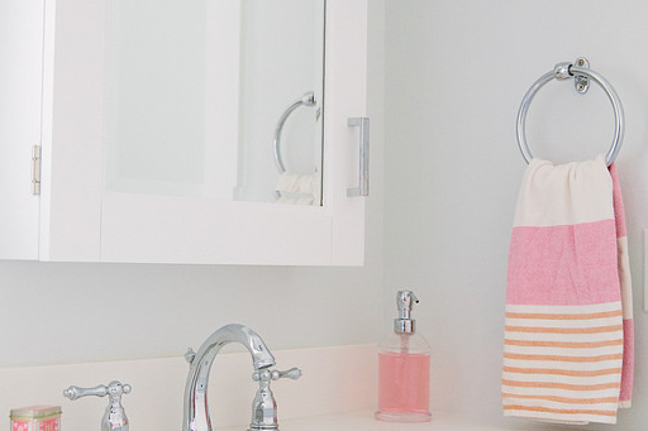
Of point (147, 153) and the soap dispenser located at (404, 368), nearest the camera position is point (147, 153).
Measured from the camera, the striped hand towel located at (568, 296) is 2.32 m away.
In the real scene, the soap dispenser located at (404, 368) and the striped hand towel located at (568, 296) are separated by 0.27 m, point to point.
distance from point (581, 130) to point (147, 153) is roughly 0.67 m
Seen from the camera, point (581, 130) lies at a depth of 2.40 m.
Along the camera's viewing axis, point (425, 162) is 2.62 m out.
